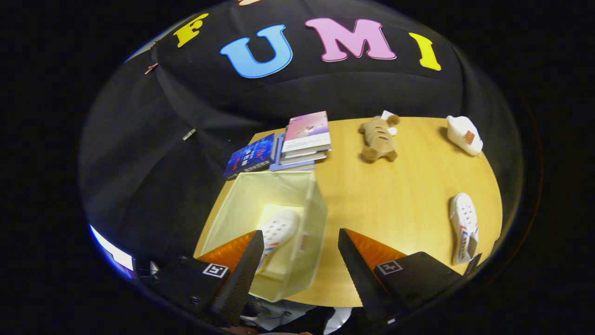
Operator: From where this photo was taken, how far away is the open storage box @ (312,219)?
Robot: 26 centimeters
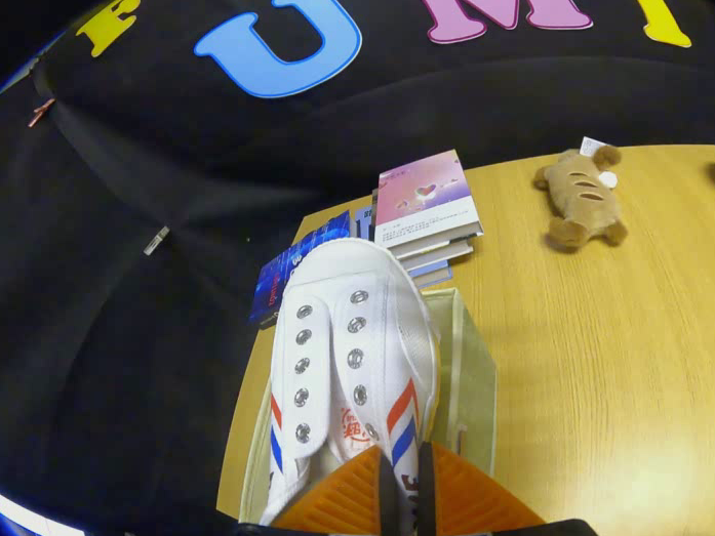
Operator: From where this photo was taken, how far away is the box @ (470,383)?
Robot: 24 centimeters
